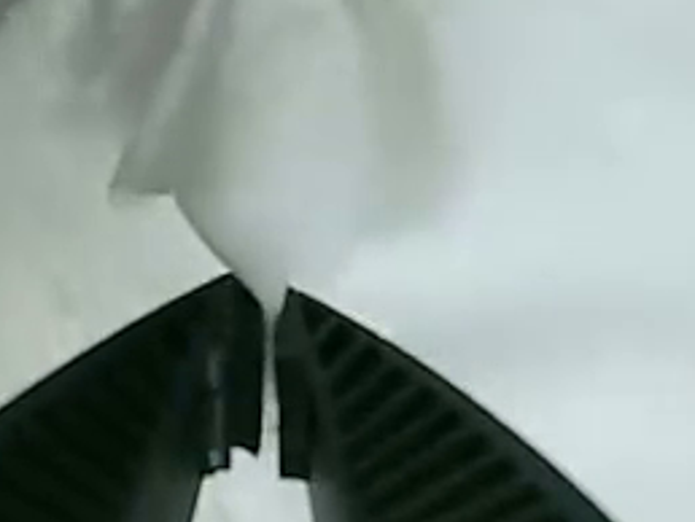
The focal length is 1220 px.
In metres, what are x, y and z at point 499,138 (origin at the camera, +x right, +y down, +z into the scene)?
(0.019, -0.015, 0.151)

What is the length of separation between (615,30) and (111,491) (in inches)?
3.25

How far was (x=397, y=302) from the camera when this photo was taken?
0.155 meters

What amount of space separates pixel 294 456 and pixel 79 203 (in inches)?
1.98

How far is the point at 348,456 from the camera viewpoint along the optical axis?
10.6cm

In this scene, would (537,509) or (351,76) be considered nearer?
(537,509)

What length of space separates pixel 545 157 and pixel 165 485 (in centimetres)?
6.7

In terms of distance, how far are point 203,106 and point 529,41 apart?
0.131 feet

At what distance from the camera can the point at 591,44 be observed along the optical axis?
147mm

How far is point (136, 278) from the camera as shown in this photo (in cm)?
15.7

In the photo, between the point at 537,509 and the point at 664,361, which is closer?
the point at 537,509

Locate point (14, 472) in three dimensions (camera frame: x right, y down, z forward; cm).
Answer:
(-2.7, 1.7, 10.1)

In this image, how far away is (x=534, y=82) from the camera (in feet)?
0.486

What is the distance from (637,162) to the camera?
0.154 m

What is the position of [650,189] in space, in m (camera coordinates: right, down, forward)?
(0.038, -0.009, 0.155)

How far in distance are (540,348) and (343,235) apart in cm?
3.3

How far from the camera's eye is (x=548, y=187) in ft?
0.507

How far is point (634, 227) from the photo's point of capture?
15.8cm

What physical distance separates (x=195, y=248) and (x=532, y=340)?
0.152ft

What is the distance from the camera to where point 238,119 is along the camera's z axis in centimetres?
14.2
